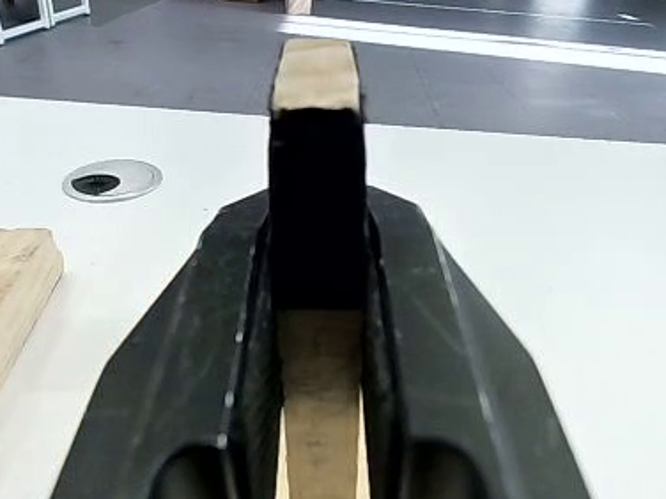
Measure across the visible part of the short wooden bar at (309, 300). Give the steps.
Real size: about 1.2 cm
Edges: (276, 301), (364, 300)
Size in the image = sqrt((364 - 276)^2 + (301 - 300)^2) = 88 px
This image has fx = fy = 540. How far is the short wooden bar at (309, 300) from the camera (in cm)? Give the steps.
Distance from the camera = focal length * real size / size in the image = 540 * 1.2 / 88 = 7.4 cm
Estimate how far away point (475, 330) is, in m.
0.06
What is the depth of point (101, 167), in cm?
32.9
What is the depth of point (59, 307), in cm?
21.4
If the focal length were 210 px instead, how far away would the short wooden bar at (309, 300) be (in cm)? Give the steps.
Distance from the camera = focal length * real size / size in the image = 210 * 1.2 / 88 = 2.9 cm
